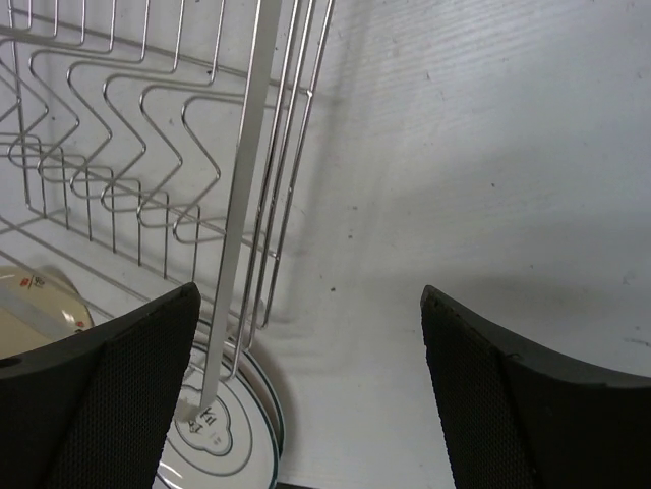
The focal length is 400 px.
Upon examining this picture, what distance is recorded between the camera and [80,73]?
1.118 feet

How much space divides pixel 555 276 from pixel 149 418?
0.723ft

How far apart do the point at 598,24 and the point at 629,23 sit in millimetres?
12

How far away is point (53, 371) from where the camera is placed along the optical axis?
0.232 ft

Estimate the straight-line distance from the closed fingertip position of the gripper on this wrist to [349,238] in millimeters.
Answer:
133

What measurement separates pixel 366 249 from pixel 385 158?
0.204 feet

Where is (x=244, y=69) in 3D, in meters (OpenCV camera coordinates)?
(-0.056, -0.125, 0.275)

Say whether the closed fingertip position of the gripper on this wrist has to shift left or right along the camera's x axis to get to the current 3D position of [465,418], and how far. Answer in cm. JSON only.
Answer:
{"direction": "right", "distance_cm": 4.2}

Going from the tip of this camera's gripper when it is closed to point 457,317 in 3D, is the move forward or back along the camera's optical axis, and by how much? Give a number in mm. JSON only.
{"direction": "back", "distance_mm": 39}

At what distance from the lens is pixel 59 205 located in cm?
40.5

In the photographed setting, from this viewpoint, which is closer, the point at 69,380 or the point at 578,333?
the point at 69,380

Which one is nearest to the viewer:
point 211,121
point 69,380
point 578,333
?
point 69,380

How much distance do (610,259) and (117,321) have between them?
238 millimetres

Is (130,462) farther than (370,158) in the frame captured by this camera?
No

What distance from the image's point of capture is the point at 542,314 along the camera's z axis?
0.24 meters

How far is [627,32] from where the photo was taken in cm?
18.7

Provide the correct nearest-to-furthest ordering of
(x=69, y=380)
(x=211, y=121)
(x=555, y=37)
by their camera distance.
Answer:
(x=69, y=380)
(x=555, y=37)
(x=211, y=121)

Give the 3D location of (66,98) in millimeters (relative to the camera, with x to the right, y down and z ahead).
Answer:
(-236, -138, 358)

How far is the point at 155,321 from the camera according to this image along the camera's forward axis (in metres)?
0.11

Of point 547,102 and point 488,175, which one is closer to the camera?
point 547,102

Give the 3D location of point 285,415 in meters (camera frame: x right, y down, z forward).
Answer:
(-0.036, 0.146, 0.353)

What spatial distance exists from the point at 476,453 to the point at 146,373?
86 millimetres

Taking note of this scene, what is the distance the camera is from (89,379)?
0.08 metres

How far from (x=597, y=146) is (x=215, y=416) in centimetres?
36.6

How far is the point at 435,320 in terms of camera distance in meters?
0.13

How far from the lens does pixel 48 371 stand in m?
0.07

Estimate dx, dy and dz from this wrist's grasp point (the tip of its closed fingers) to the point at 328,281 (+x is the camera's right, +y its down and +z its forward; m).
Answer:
(0.008, 0.006, 0.146)
